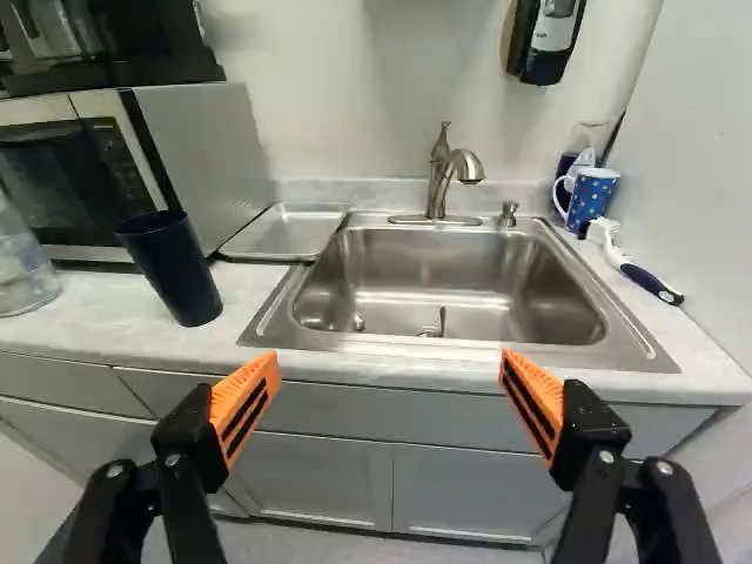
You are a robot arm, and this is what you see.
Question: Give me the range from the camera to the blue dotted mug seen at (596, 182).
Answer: 25.2 inches

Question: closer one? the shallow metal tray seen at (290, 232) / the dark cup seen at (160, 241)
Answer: The dark cup

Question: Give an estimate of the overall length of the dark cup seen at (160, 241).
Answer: 7.2 inches

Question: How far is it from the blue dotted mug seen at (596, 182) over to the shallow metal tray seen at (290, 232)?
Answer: 29.6 inches

